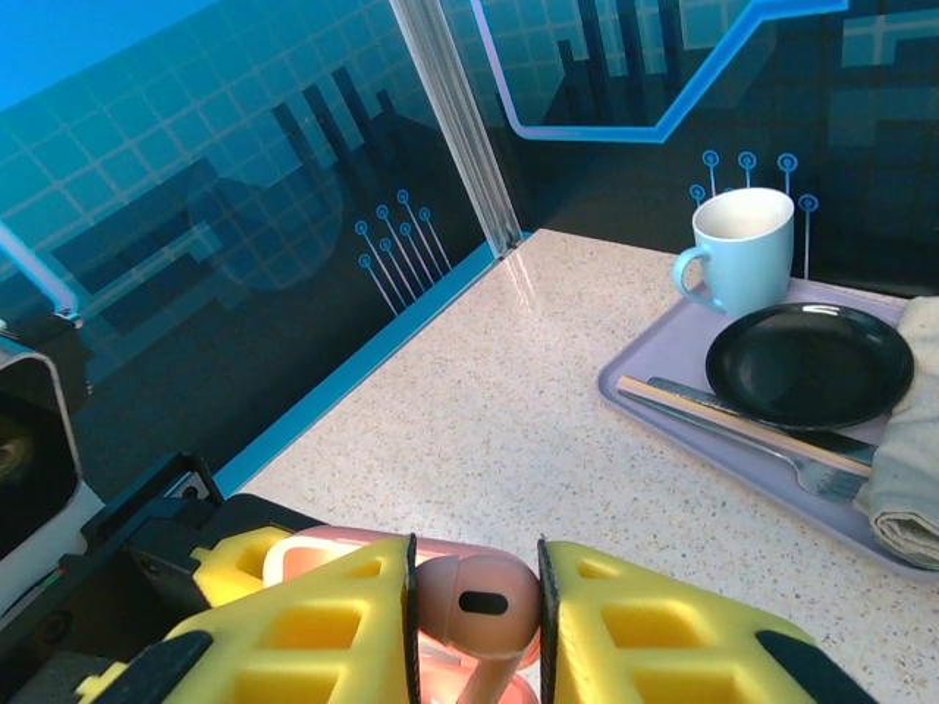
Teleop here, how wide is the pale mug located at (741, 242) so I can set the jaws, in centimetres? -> 9.4 centimetres.
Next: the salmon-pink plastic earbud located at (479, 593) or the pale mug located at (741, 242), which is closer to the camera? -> The salmon-pink plastic earbud.
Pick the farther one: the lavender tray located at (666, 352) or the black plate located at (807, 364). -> The lavender tray.
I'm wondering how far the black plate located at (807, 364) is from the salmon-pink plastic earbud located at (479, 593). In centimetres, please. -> 49.0 centimetres.
